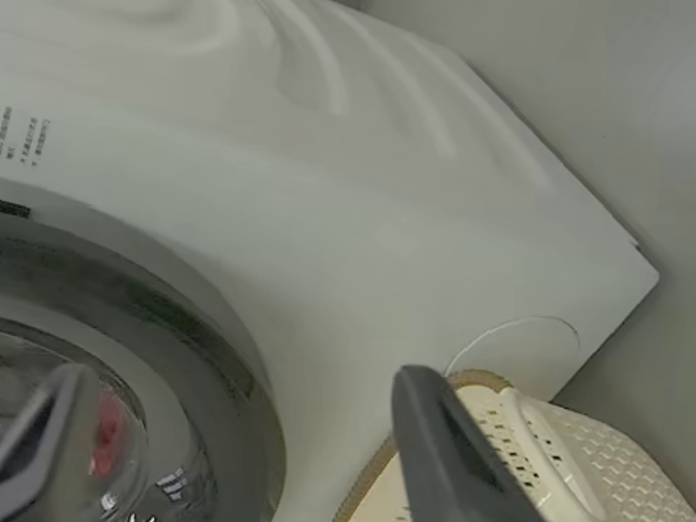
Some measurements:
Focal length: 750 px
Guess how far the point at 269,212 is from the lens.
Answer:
Roughly 458 millimeters from the viewpoint.
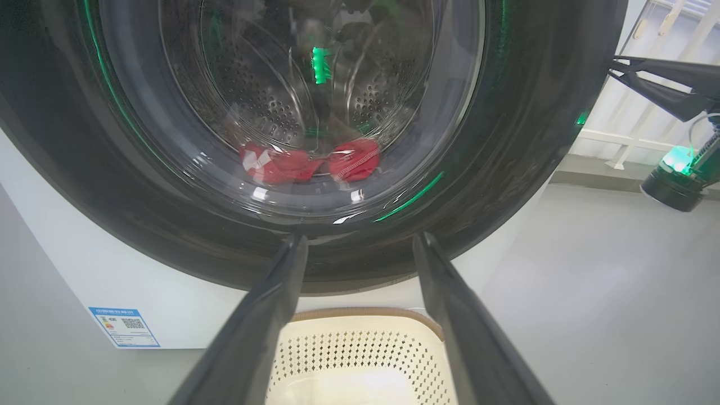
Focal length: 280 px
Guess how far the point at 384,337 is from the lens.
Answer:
Roughly 464 millimeters from the viewpoint.
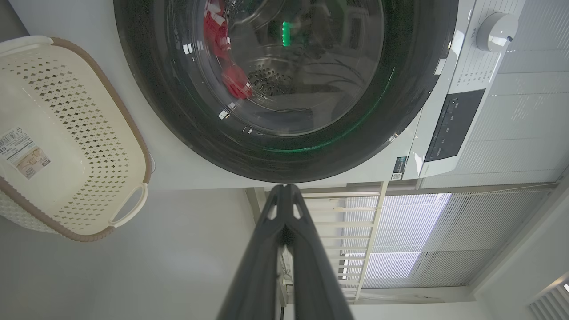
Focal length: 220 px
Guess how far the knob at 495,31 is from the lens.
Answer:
Roughly 318 millimeters from the viewpoint.
